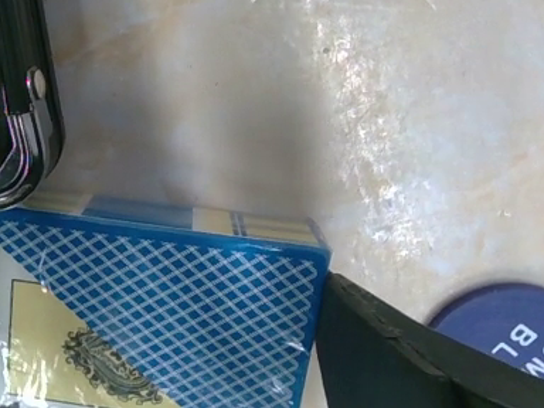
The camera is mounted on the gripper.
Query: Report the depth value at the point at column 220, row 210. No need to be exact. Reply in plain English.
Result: From the viewpoint of this photo, the point at column 220, row 210 is 0.16 m away.
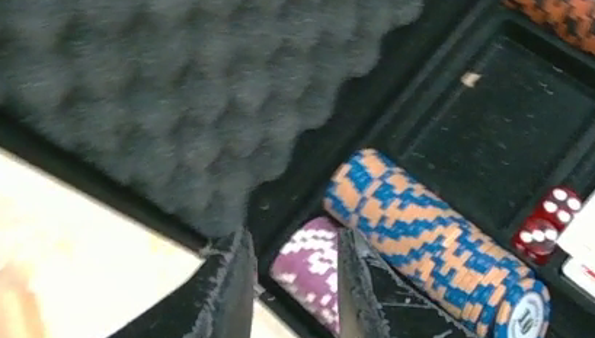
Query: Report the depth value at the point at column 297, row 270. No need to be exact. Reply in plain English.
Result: From the viewpoint of this photo, the point at column 297, row 270 is 0.30 m away.
